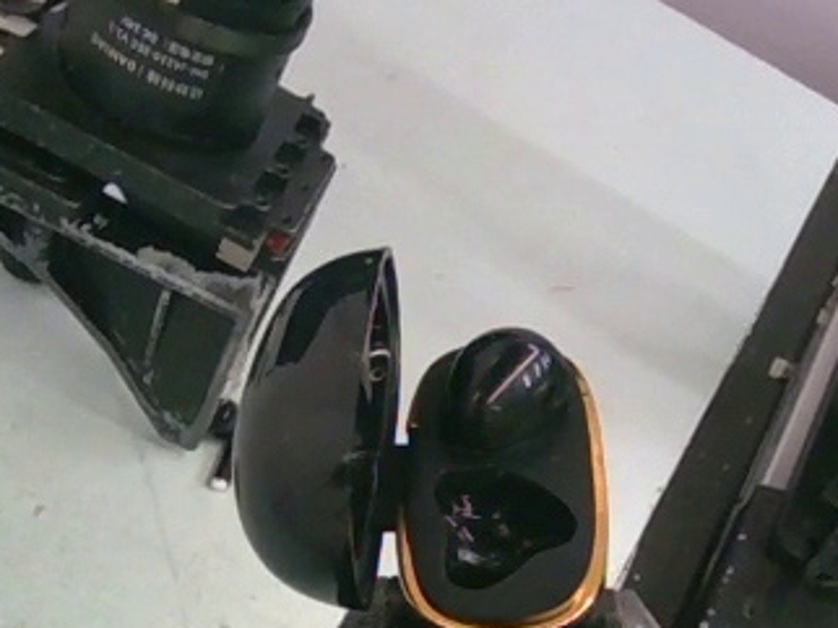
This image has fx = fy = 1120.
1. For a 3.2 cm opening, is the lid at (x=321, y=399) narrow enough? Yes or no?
Yes
